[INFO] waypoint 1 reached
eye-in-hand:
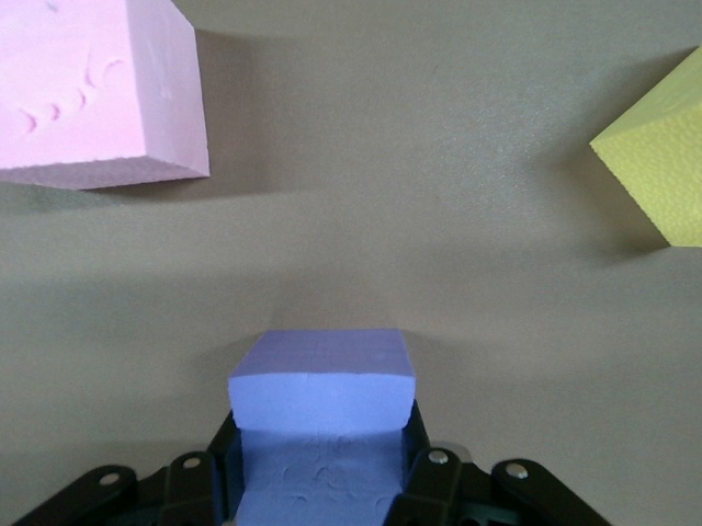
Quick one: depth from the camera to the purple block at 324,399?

13.0 cm

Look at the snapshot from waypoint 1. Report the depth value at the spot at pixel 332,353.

15.1 cm

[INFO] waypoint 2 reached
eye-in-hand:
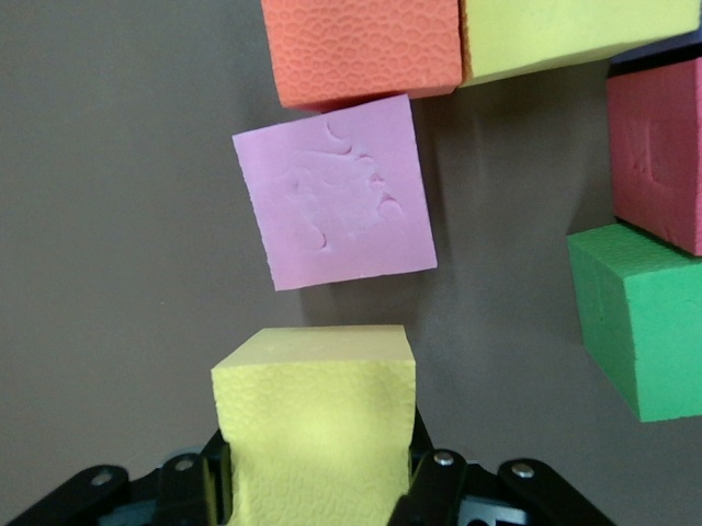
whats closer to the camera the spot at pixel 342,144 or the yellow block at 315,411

The yellow block at 315,411

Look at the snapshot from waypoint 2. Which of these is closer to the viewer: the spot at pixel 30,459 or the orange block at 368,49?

The orange block at 368,49

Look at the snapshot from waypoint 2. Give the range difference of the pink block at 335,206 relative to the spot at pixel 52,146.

-7.2 cm

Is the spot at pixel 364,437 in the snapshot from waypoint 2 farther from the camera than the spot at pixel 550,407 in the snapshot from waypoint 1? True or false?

False

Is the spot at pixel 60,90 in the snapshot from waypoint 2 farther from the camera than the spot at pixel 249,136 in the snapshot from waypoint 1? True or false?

True

